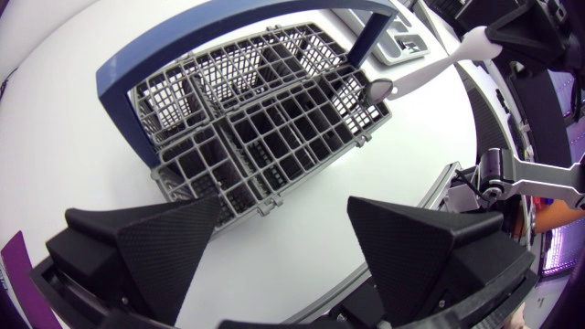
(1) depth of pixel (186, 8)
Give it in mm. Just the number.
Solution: 338
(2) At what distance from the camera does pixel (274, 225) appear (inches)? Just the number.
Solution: 10
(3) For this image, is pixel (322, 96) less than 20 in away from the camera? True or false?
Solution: true
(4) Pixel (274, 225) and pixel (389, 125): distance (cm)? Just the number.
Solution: 27
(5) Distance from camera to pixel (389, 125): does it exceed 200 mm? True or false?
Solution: true
